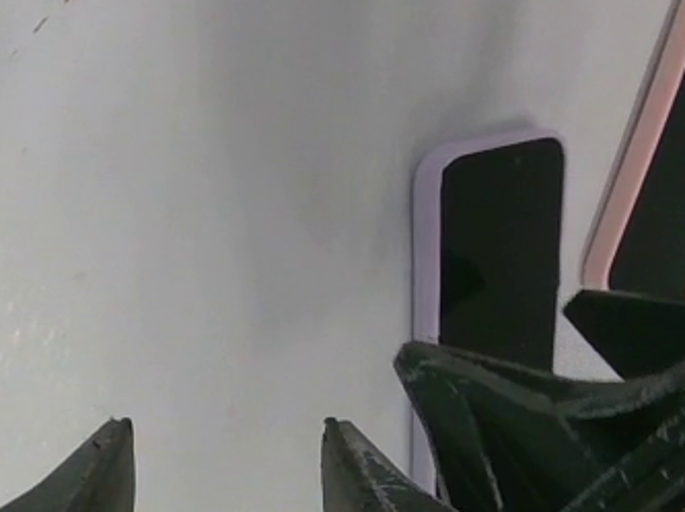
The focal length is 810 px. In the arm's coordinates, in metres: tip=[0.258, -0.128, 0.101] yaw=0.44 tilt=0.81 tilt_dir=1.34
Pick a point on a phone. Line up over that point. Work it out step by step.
Phone: at (488, 196)
Going straight down, the gripper lands at: (48, 330)
Gap right in the image ≈ 0.168 m
Gap up in the image ≈ 0.027 m
Image right, in the arm's axes = (cos(yaw), sin(yaw)) = (cos(0.44), sin(0.44)) = (0.905, 0.426)
Image up, in the arm's axes = (-sin(yaw), cos(yaw)) = (-0.426, 0.905)
Move = gap right × image right + gap up × image up = 0.168 × (0.905, 0.426) + 0.027 × (-0.426, 0.905) = (0.141, 0.096) m
New position = tip + move = (0.258, -0.128) + (0.141, 0.096) = (0.399, -0.032) m
Distance to move = √(0.141² + 0.096²) = 0.171 m
Lined up to begin with (within 0.02 m)? 0.171 ≥ 0.02, so no
